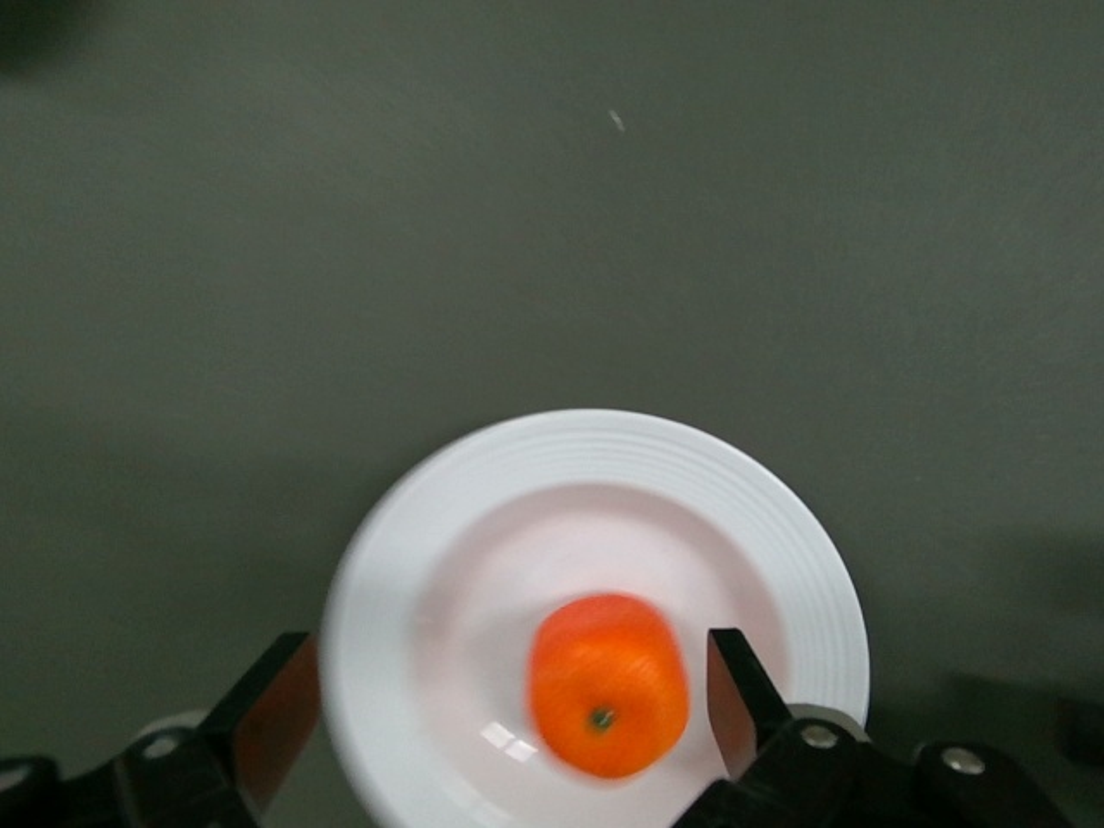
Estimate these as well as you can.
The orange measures 63 mm across.
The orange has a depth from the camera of 253 mm.
